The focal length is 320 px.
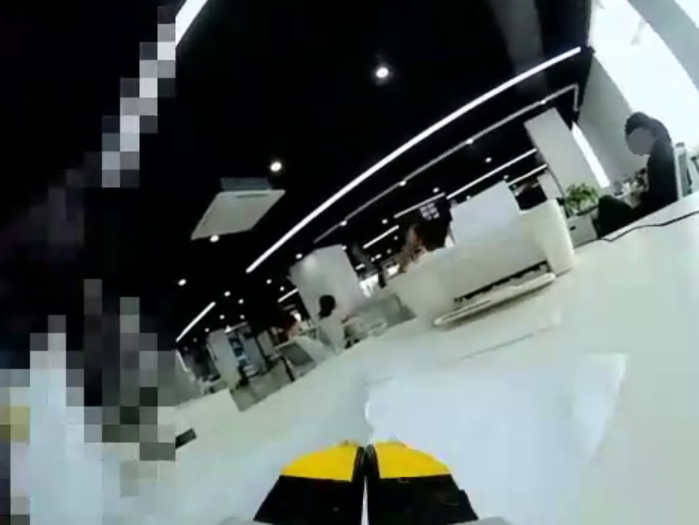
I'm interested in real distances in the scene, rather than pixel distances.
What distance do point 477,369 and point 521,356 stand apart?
0.053 metres

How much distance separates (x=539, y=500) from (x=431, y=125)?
433.4cm

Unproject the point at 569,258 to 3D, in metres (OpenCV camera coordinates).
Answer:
(0.445, -0.021, 0.532)

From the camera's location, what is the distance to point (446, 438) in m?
0.202

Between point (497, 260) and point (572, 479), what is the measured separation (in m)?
0.594

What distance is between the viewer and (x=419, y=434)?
23.0 centimetres

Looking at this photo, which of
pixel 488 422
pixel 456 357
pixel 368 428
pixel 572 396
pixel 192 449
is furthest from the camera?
pixel 192 449

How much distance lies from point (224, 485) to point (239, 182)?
3328 millimetres

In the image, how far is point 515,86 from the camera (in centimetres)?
363.8

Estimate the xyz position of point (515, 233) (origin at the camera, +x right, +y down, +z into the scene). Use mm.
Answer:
(339, -69, 587)

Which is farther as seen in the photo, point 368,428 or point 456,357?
point 456,357

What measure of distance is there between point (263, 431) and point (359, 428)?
24.4 centimetres

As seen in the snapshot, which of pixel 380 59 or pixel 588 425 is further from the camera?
pixel 380 59

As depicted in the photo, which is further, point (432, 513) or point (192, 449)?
point (192, 449)

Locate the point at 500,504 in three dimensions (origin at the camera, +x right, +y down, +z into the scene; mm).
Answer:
(72, 115, 105)

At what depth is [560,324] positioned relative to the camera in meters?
0.303

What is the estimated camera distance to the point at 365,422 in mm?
317

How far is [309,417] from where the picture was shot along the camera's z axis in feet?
1.427

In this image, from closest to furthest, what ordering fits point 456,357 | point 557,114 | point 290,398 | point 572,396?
point 572,396 < point 456,357 < point 290,398 < point 557,114

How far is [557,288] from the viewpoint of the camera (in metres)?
0.461

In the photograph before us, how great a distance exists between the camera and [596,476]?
0.084 metres

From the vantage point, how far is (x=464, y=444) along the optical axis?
18.0 cm

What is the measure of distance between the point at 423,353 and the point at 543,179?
6010mm
